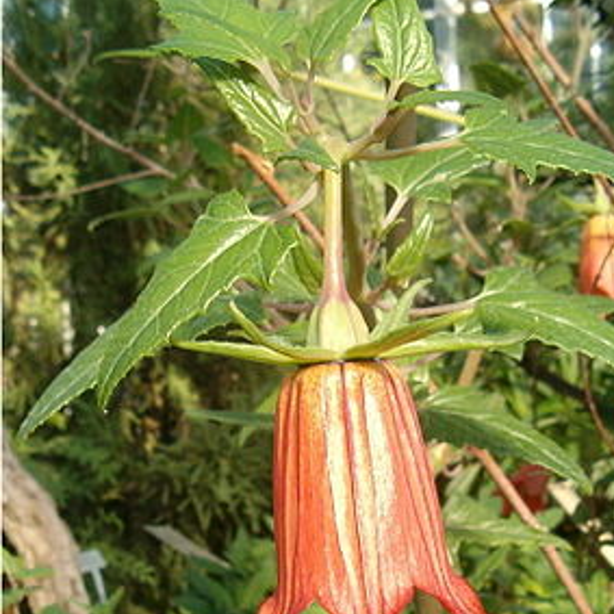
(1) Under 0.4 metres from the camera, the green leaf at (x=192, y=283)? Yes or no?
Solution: Yes
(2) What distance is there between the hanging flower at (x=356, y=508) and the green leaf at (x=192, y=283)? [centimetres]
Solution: 4.6
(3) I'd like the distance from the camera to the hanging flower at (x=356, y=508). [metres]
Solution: 0.316
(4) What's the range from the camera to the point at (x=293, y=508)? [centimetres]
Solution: 32.0
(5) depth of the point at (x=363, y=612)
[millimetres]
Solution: 313
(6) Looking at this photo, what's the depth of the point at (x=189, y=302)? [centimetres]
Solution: 29.7
